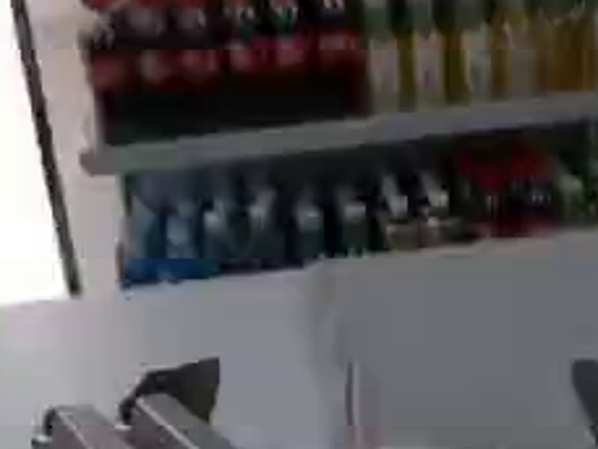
distance from camera to the surface at <69, 364>?
~0.528m

delta depth the surface at <204, 176> vs the surface at <447, 43>?
~0.259m

What's the depth to the surface at <554, 366>?
~0.450m

